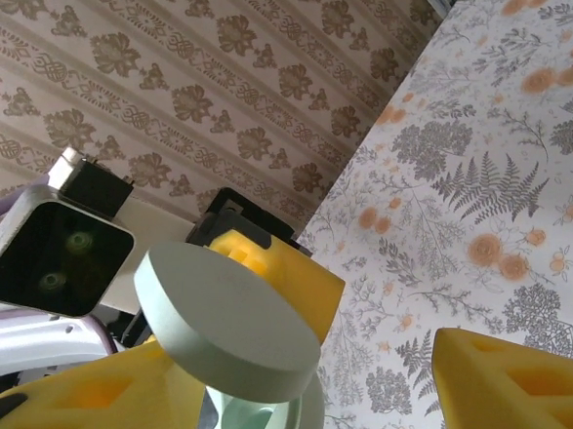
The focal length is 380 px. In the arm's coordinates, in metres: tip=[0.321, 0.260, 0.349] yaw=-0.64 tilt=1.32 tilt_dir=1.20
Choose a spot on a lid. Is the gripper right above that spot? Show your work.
Lid: pixel (228, 326)
Going straight down, the gripper lands at: (320, 347)
Offset right in the picture ≈ 0.000 m
Offset up in the picture ≈ -0.004 m
Picture right, in the arm's axes = (cos(yaw), sin(yaw)) = (cos(-0.64), sin(-0.64)) = (0.802, -0.597)
Picture up, in the arm's axes = (-sin(yaw), cos(yaw)) = (0.597, 0.802)
Move = offset right × picture right + offset up × picture up = 0.000 × (0.802, -0.597) + (-0.004) × (0.597, 0.802) = (-0.002, -0.003) m
New position = tip + move = (0.321, 0.260) + (-0.002, -0.003) = (0.319, 0.257) m
Length of the move = √((-0.002)² + (-0.003)²) = 0.004 m
Lined up (within 0.02 m)? 0.004 < 0.02, so yes
